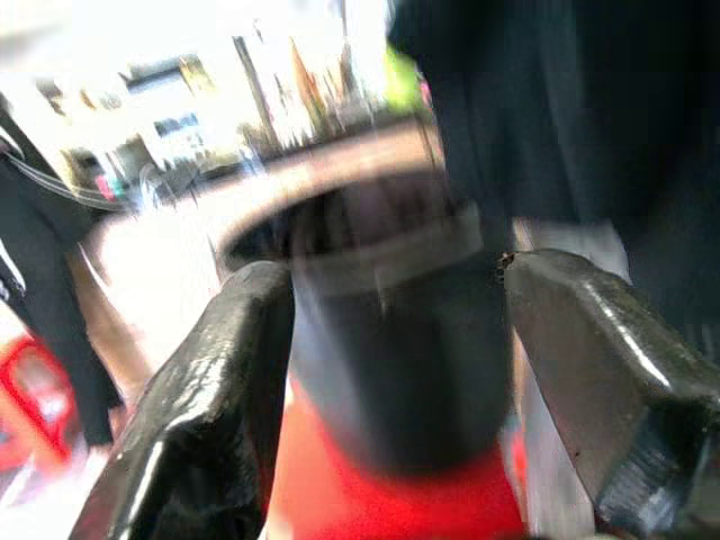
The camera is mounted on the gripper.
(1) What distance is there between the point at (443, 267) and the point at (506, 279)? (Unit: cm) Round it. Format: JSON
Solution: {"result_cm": 21}
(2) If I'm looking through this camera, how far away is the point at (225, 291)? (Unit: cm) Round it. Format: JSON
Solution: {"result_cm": 8}
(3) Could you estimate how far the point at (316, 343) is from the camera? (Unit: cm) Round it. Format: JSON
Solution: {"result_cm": 36}
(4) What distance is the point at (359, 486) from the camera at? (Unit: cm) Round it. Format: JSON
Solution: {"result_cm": 46}
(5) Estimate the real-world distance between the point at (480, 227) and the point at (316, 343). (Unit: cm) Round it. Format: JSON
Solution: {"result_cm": 15}
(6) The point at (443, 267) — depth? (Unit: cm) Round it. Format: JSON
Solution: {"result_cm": 32}
